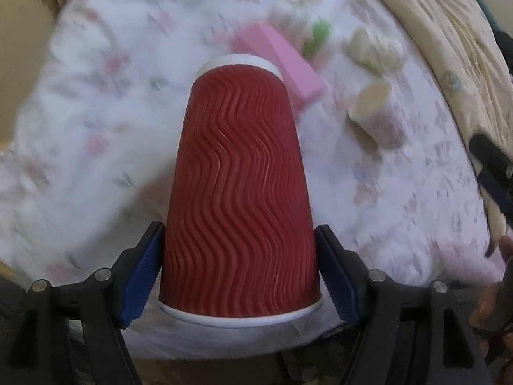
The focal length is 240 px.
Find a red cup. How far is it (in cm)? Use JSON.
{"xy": [238, 264], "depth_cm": 7.6}
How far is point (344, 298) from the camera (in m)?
0.068
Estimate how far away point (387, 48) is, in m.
0.269
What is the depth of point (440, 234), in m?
0.274
